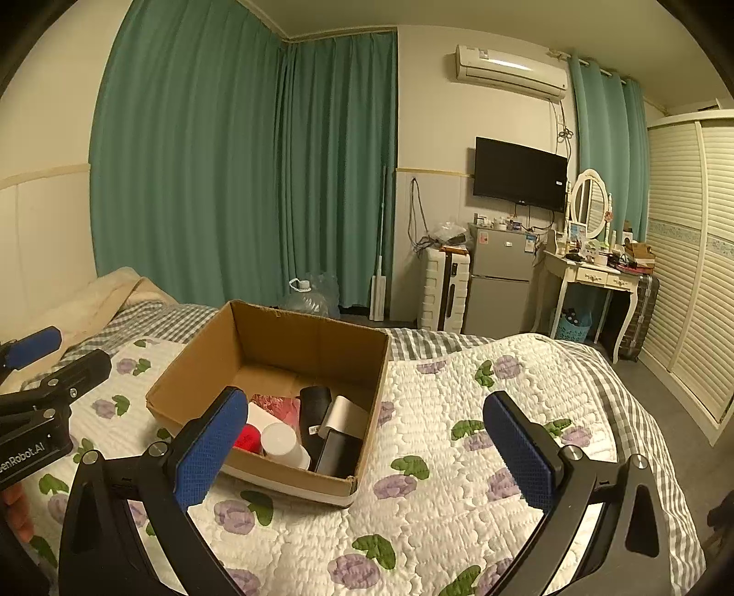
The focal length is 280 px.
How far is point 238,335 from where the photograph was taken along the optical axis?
37.9 centimetres

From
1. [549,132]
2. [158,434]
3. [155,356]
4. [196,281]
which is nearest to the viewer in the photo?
[158,434]

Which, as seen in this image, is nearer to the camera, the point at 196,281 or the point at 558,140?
the point at 196,281

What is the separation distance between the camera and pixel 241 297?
173.0cm

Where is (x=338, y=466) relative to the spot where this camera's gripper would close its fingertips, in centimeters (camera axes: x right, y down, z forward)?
(-2.8, 11.5, 11.2)

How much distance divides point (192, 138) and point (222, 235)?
2.000ft

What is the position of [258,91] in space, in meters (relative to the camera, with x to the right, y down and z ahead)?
(-0.764, -1.535, 1.459)

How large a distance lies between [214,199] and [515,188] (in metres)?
1.940

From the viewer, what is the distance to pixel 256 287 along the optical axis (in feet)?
6.234

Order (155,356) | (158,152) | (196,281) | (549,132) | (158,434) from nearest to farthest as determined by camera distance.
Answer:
(158,434)
(155,356)
(158,152)
(196,281)
(549,132)

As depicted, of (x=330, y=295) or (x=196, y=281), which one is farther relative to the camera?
(x=330, y=295)

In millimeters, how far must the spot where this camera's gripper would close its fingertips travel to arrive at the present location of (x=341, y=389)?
261

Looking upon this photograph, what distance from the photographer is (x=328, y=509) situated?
9.49 inches

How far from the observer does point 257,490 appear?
25.0cm

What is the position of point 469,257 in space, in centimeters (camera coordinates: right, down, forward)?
(61.0, -29.6, 157.5)

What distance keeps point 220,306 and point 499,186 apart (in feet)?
6.484

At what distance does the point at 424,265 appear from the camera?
1709 mm

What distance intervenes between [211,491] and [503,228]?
1.813 meters

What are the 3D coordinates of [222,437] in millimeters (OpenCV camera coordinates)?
(-49, 44, 80)

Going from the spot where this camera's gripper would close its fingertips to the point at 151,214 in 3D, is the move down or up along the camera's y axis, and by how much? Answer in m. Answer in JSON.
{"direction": "up", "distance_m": 0.454}

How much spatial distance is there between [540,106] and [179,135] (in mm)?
2391

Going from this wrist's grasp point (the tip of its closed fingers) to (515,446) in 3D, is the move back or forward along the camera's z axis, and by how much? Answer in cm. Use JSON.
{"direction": "back", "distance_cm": 5.6}

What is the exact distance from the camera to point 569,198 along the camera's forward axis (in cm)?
153.8

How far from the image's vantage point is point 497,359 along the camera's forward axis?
1.261 ft

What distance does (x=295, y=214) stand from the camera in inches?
83.78

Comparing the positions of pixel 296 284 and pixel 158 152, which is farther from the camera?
pixel 296 284

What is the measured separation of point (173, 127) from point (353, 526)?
1.559 metres
